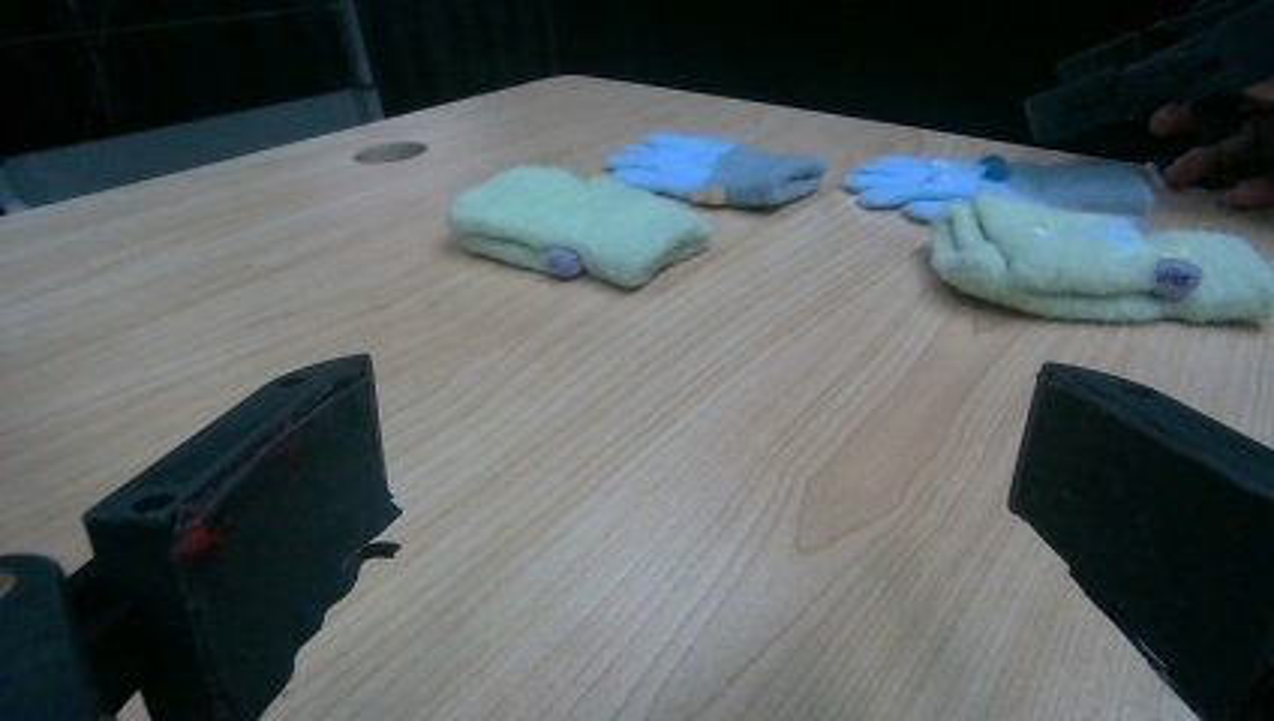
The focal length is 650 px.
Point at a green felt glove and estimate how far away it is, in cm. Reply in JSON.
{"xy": [569, 226], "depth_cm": 28.7}
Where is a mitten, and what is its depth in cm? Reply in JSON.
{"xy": [710, 172], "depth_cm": 35.9}
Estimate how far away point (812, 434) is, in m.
0.20
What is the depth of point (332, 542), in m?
0.08
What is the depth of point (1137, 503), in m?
0.07
